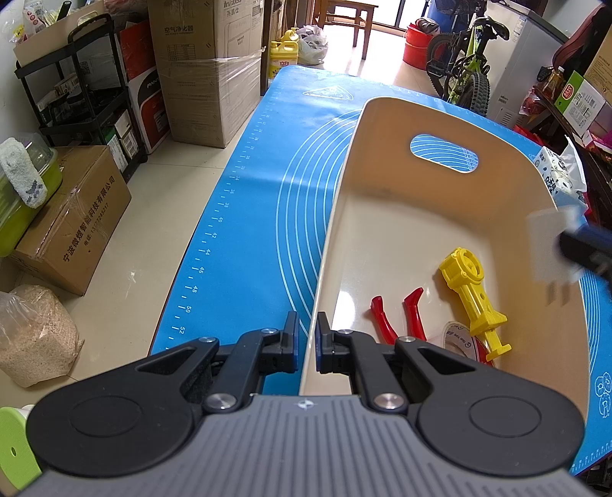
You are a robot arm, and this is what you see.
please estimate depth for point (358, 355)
~82 millimeters.
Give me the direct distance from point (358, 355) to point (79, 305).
~888 millimeters.
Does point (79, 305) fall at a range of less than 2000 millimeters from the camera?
Yes.
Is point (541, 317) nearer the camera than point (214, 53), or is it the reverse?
Point (541, 317).
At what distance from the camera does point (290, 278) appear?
~257 millimeters.
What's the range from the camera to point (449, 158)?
~390 millimeters.
